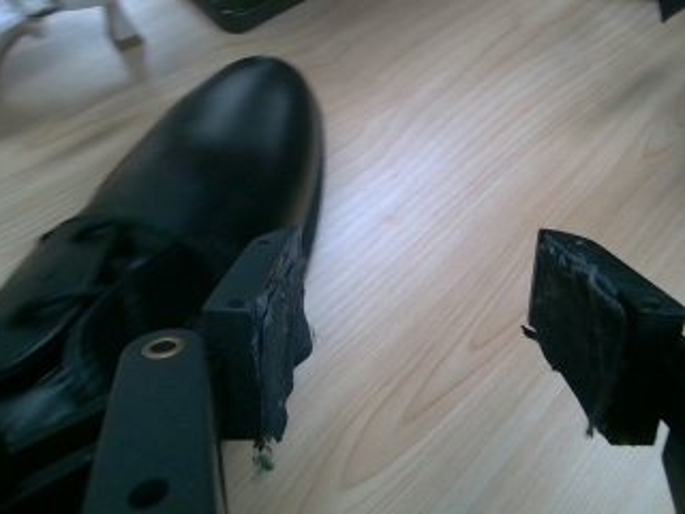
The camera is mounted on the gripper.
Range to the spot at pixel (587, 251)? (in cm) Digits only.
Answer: 8.6
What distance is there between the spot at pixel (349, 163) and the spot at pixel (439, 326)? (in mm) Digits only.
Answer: 103
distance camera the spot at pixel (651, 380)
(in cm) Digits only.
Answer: 7.0
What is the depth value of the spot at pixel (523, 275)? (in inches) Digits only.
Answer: 9.8
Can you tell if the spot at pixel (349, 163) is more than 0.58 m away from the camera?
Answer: No.
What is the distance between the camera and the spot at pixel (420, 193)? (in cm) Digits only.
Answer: 26.0
